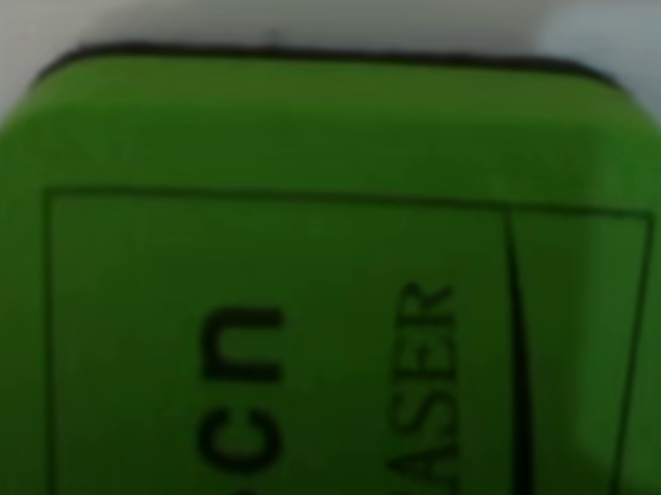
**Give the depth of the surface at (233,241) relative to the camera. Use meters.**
0.091 m

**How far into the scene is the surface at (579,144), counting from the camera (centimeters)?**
9.0 cm

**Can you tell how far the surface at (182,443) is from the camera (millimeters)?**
96 mm

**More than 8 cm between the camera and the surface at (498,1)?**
yes

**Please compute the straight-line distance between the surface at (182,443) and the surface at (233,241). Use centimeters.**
1.7 cm

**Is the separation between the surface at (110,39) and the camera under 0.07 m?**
no

